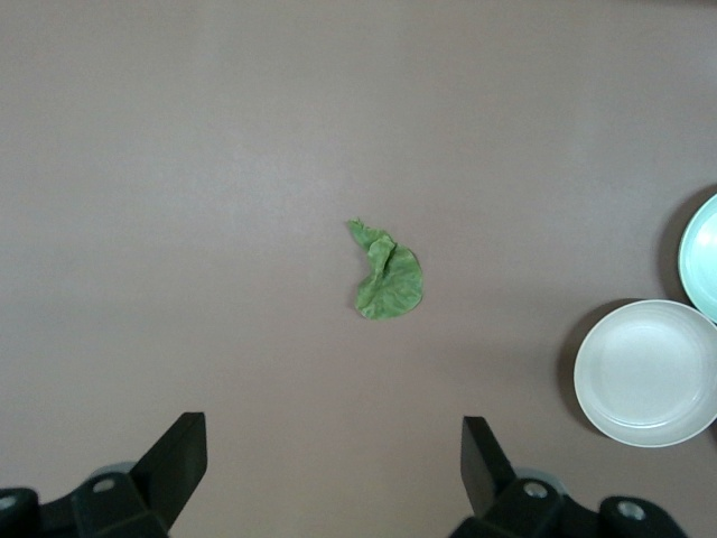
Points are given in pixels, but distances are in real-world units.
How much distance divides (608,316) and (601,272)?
0.060 metres

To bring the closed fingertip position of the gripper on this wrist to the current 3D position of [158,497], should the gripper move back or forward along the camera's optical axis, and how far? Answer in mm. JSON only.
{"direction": "back", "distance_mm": 47}

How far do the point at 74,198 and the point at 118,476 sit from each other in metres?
0.653

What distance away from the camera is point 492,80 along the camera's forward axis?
57.2 centimetres

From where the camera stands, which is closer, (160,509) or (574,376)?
(160,509)

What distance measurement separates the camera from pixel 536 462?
611 millimetres

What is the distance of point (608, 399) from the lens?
0.585 meters

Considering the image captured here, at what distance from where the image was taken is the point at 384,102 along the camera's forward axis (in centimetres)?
58.6

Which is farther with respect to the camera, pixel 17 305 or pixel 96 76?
pixel 17 305

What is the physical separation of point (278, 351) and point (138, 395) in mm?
229

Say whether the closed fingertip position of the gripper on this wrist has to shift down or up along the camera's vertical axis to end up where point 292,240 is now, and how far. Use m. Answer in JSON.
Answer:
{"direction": "up", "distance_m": 0.109}

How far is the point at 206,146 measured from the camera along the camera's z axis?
0.609m

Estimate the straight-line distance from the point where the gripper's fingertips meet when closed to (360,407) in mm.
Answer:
479

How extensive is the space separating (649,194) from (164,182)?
0.665 meters

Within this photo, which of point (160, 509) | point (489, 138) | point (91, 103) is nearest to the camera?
point (160, 509)

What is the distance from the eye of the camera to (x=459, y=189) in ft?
1.929

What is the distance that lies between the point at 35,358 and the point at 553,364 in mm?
767

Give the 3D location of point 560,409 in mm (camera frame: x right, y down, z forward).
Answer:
(277, 189, 602)

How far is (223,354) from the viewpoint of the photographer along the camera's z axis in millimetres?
634

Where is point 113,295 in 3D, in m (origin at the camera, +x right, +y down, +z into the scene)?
(-0.368, 0.032, 0.639)

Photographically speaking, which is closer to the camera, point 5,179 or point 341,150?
point 341,150

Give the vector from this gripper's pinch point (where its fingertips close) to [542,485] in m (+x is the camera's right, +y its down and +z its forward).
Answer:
(0.054, -0.011, -0.059)

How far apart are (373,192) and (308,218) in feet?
0.319

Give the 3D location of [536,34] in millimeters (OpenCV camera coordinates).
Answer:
(228, -313, 563)

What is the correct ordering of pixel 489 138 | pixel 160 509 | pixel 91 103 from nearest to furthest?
pixel 160 509, pixel 489 138, pixel 91 103

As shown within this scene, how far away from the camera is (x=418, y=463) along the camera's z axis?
0.625m

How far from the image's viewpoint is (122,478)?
110 mm
